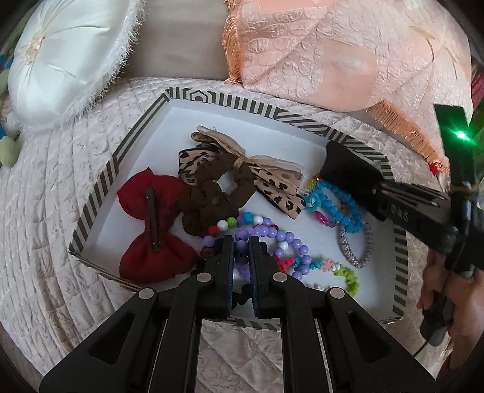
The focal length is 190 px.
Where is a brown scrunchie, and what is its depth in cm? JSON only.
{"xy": [204, 203], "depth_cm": 15.1}
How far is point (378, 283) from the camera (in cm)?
15.9
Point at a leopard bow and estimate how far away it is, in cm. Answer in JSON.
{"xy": [278, 179], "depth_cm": 16.6}
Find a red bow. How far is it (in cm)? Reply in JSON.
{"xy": [142, 265], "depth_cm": 12.6}
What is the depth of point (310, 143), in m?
0.237
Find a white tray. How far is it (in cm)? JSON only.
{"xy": [105, 232], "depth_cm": 14.6}
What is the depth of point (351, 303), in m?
0.058
